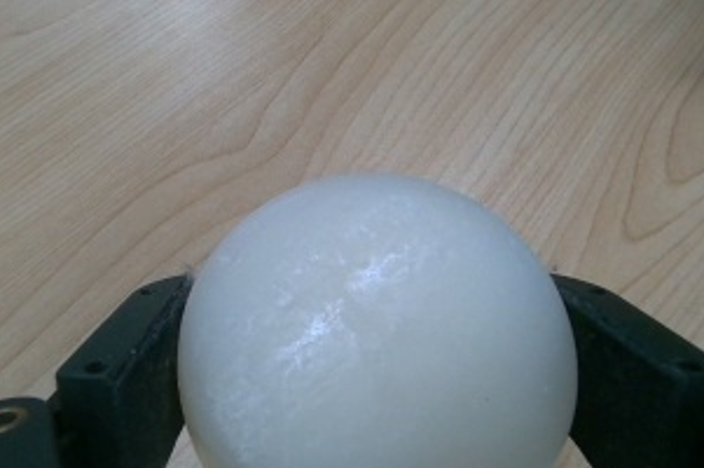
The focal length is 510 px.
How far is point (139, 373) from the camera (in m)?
0.07
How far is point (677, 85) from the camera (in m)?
0.18
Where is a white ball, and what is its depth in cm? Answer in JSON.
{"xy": [377, 347], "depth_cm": 6.9}
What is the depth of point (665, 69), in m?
0.18
